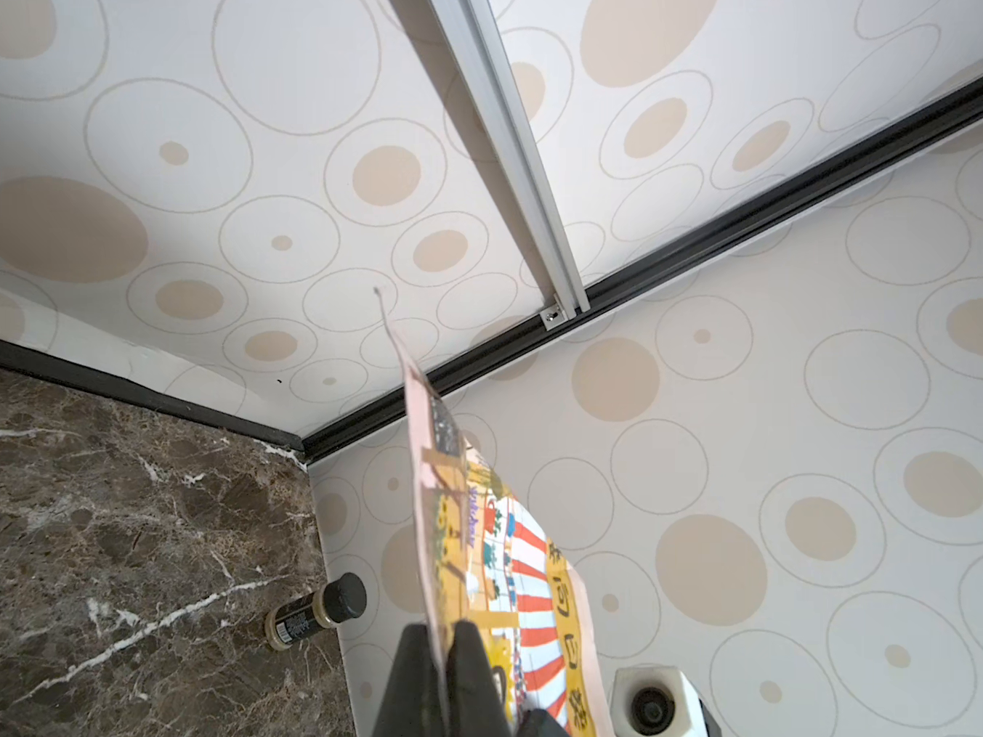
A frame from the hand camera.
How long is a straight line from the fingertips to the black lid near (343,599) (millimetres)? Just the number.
419
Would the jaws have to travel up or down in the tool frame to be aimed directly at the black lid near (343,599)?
down
